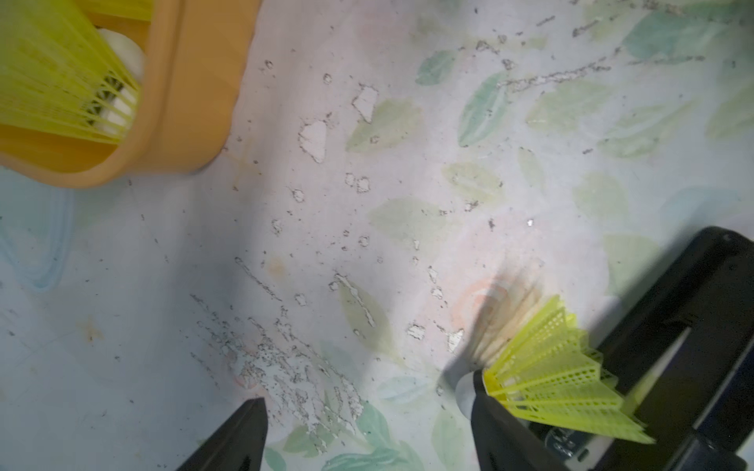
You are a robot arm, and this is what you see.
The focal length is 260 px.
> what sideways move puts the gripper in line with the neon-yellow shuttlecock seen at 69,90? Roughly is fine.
Left 13 centimeters.
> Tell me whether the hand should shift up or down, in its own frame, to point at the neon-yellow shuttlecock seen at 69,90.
Up.
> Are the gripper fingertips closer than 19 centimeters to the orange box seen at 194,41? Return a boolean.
True
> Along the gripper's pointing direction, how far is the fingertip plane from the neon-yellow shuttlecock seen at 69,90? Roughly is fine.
Roughly 7 centimeters.
